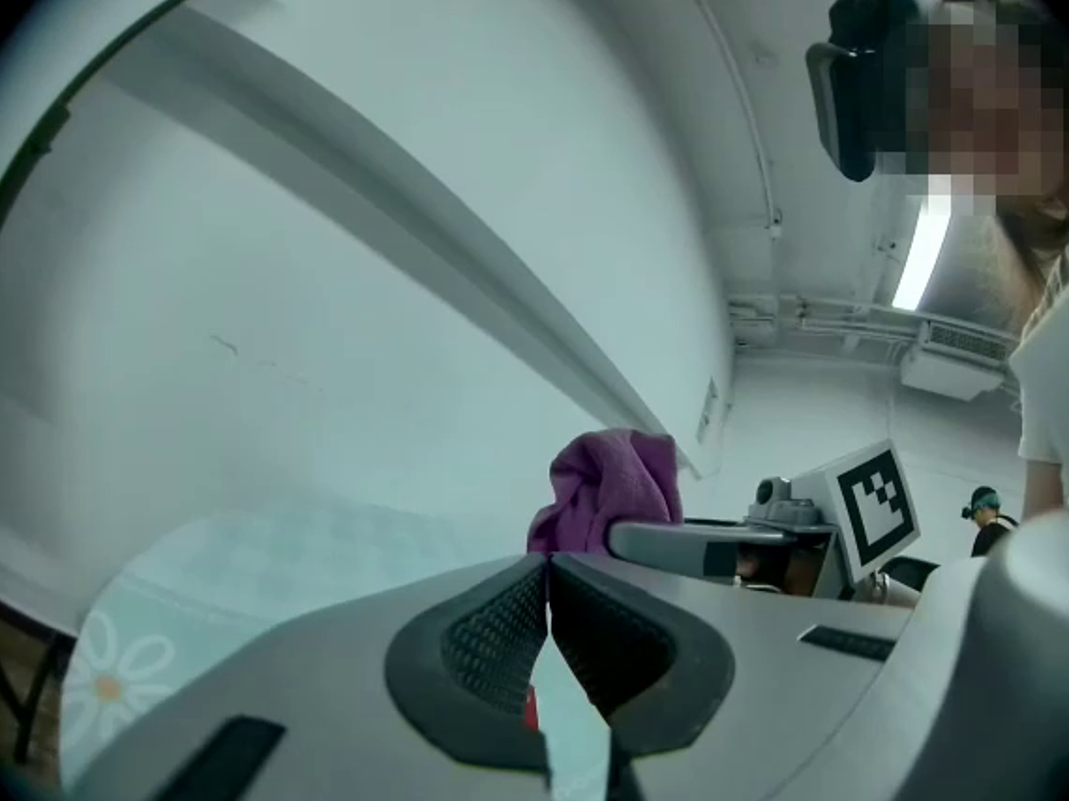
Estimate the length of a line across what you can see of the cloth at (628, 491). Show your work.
Actual span ≈ 8.3 cm
Edges: (554, 493), (678, 490)
Span in the image = √((678 − 554)² + (493 − 490)²) = 124 px
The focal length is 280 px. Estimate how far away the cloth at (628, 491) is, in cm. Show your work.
Distance = focal length × actual span ÷ span in the image = 280 × 8.3 ÷ 124 = 18.7 cm
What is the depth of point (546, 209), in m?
0.669
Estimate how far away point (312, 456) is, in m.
0.529
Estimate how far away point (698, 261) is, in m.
1.583
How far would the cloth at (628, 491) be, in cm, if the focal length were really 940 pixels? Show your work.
Distance = focal length × actual span ÷ span in the image = 940 × 8.3 ÷ 124 = 62.9 cm
